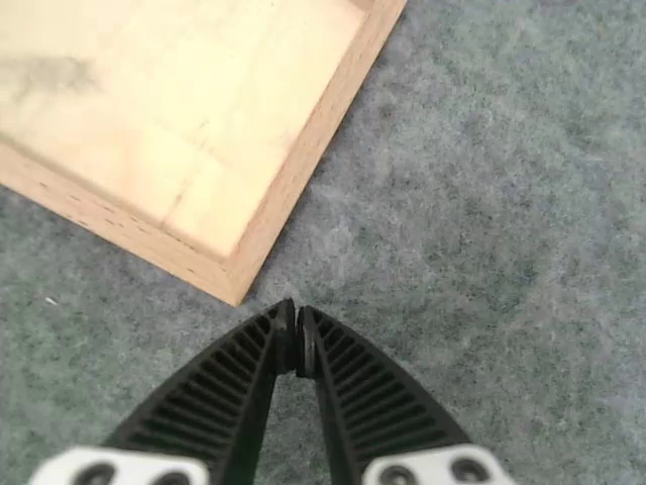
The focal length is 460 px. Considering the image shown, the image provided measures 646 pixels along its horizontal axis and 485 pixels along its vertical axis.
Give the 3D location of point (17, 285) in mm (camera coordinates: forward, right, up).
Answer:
(127, -83, -14)

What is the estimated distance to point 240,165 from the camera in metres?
0.143

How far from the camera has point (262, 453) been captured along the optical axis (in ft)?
0.447

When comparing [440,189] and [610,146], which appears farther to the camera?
[610,146]

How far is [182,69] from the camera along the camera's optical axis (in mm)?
143

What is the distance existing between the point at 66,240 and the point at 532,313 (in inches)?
6.10

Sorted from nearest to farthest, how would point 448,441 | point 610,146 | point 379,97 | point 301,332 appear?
point 448,441 → point 301,332 → point 379,97 → point 610,146

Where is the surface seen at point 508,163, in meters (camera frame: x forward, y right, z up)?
(0.173, 0.072, 0.027)

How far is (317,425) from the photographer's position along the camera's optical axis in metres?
0.141

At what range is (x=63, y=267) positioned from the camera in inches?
5.13

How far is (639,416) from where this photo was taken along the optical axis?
0.563ft

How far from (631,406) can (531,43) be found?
0.144 meters

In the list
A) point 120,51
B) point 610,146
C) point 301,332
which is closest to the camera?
point 301,332

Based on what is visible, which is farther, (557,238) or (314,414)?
(557,238)

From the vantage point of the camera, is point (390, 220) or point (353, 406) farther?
point (390, 220)

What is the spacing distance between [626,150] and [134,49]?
0.616ft

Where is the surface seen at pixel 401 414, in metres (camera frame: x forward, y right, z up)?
(0.089, 0.016, -0.034)

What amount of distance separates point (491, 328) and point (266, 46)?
0.405 ft

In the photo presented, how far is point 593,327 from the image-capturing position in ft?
0.562

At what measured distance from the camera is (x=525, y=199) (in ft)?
0.566

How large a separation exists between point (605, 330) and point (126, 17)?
0.200m

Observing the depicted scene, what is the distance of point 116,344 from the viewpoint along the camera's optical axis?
0.430 ft

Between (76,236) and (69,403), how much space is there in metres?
0.046
